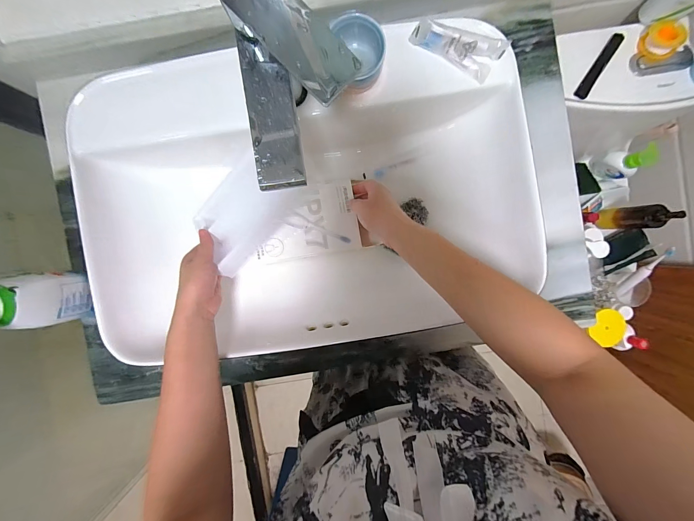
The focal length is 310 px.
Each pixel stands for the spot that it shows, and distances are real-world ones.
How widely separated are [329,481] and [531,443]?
11.60 inches

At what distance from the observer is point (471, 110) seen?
1.416 ft

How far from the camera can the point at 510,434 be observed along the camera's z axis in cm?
37.6

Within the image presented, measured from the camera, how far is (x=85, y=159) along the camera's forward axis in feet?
1.33

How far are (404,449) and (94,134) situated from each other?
0.52m

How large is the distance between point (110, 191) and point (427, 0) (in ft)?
1.72

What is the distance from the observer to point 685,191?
897 millimetres

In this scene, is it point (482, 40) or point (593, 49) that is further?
point (593, 49)

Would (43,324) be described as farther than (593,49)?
No

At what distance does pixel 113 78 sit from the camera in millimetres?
408

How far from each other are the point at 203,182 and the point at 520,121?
0.48m

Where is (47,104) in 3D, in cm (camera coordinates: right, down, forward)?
(-48.3, -25.1, 50.1)

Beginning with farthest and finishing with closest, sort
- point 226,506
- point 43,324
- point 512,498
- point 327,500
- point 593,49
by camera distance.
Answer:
point 593,49
point 43,324
point 226,506
point 327,500
point 512,498

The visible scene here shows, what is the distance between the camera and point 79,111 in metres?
0.39

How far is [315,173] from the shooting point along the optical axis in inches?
19.11

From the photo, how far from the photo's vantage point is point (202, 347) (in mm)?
366

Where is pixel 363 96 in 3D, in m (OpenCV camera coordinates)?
(0.022, -0.218, 0.413)

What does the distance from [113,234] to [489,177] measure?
0.53 meters

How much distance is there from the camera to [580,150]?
913 mm

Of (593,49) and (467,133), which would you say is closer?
(467,133)

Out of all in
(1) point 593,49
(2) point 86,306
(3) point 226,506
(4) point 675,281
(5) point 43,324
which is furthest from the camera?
(4) point 675,281

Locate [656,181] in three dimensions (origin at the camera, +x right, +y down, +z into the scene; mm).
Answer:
(956, -245, 960)

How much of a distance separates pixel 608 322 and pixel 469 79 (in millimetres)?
710
